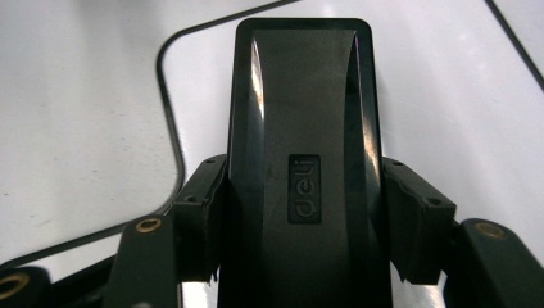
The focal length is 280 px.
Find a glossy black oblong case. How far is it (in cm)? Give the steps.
Position in the image: (304, 253)
Endpoints: (229, 162), (380, 162)
Size in the image = 380 − 229 = 151 px
Actual size ≈ 4.2 cm
Depth = focal length × actual size / size in the image = 280 × 4.2 / 151 = 7.8 cm
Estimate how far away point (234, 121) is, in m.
0.082
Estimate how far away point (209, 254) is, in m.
0.067
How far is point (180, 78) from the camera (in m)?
0.131
